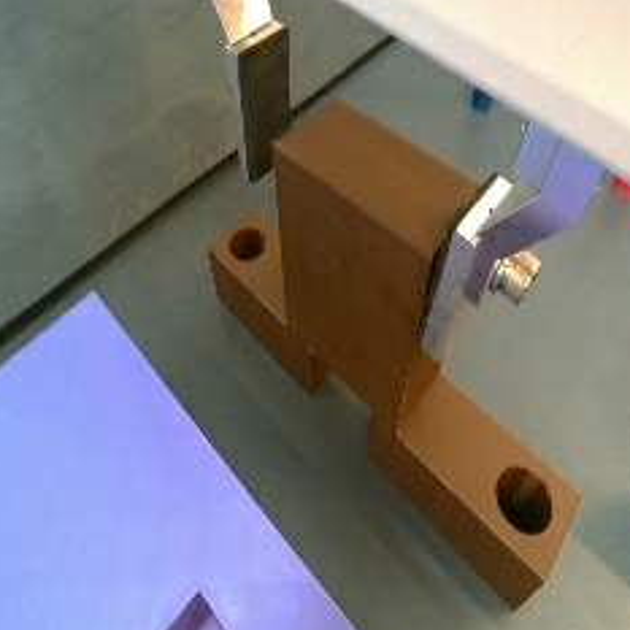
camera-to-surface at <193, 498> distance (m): 0.127
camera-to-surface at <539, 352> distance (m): 0.216
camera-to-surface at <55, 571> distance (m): 0.118
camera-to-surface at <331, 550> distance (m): 0.171
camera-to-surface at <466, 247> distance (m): 0.107
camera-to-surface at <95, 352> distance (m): 0.155
